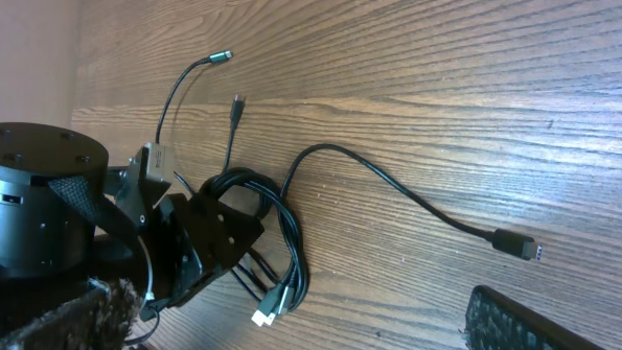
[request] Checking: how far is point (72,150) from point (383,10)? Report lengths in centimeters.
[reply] 26 cm.
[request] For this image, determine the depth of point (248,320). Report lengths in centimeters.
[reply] 38 cm.
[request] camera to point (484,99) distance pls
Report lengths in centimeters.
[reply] 25 cm.
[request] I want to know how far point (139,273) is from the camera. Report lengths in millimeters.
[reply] 220 mm.
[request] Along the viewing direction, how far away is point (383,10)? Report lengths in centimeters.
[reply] 30 cm.
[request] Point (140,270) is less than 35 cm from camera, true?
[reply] Yes.
